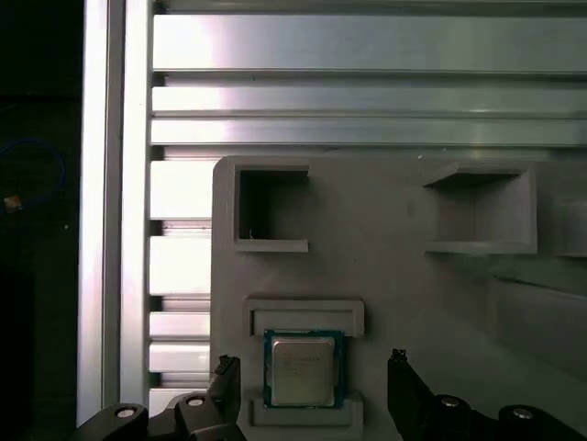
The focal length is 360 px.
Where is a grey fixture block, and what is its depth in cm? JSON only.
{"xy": [284, 314], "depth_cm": 17.2}
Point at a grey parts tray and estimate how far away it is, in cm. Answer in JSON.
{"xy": [339, 230], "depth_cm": 18.3}
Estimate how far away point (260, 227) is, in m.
0.18
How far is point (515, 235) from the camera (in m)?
0.15
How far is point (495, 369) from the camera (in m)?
0.18
